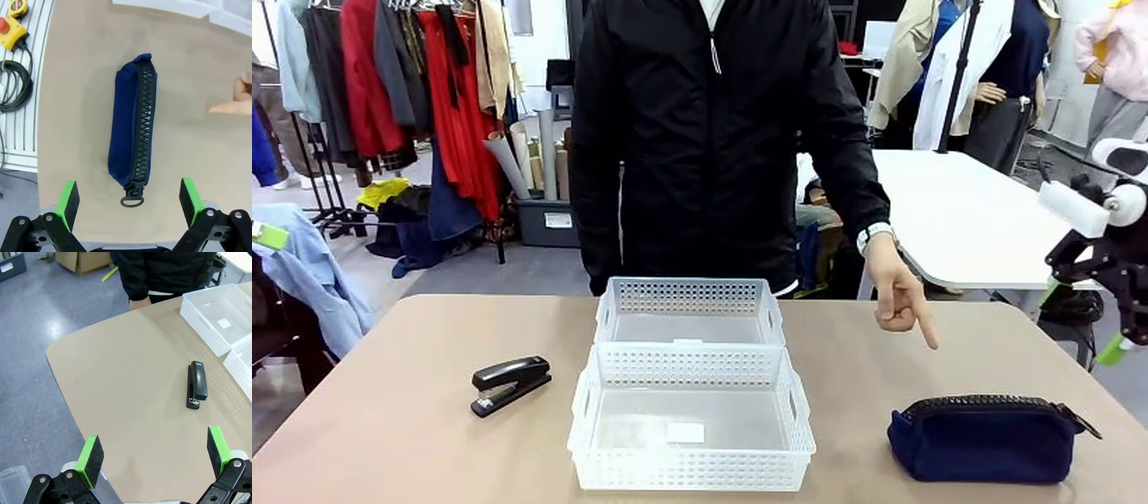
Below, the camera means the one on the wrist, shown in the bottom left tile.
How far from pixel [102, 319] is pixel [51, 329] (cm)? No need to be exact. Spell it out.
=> forty-eight centimetres
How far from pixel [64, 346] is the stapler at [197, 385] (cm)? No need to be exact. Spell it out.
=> thirty-five centimetres
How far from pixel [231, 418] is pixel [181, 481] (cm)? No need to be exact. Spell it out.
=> twenty-one centimetres
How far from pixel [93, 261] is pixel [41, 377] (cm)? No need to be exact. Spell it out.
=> one hundred forty-seven centimetres
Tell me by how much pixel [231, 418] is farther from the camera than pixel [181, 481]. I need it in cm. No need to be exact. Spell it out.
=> seven centimetres
